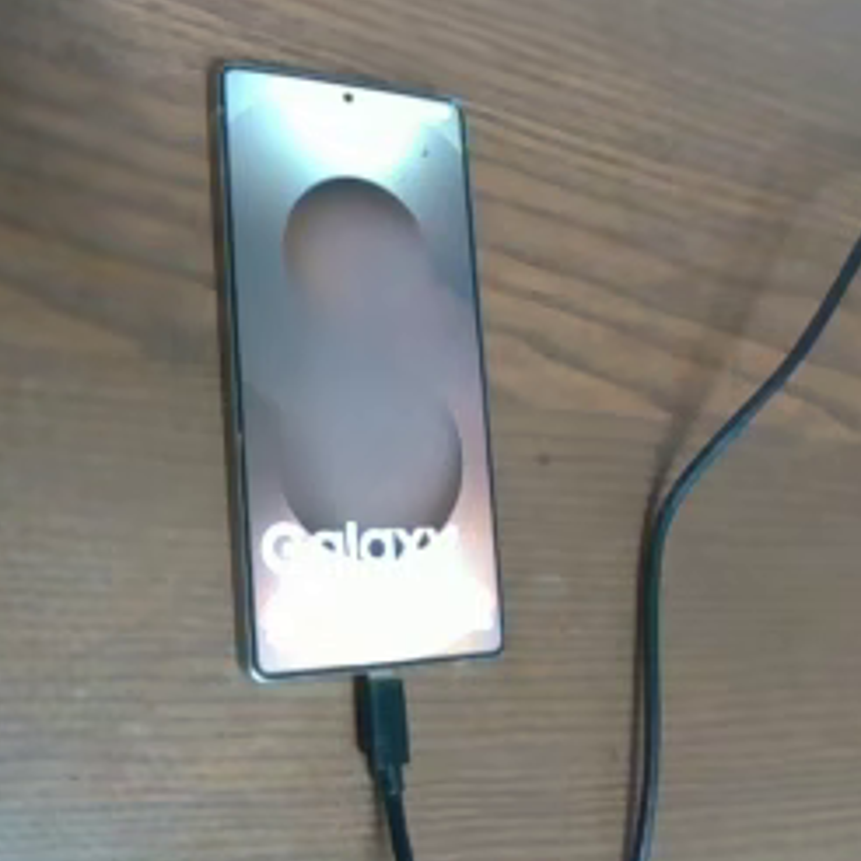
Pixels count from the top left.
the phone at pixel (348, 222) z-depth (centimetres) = 31.3
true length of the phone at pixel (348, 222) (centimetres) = 16.2
